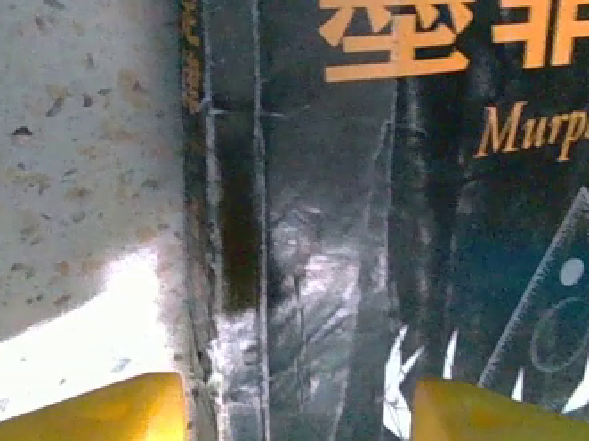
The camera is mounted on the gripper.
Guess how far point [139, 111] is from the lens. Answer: around 10.1 cm
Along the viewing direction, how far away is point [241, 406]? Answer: around 11.1 cm
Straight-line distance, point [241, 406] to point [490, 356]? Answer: around 5.0 cm
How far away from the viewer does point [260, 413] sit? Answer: around 11.3 cm
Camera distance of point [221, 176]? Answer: around 9.5 cm
